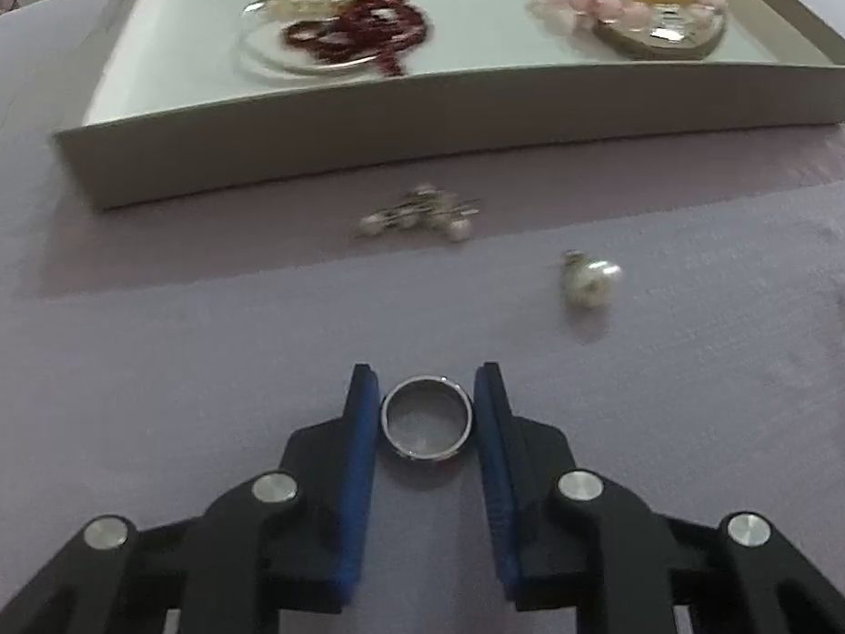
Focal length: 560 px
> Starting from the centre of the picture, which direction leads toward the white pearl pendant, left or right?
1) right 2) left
1
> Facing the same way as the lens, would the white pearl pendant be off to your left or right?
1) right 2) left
1
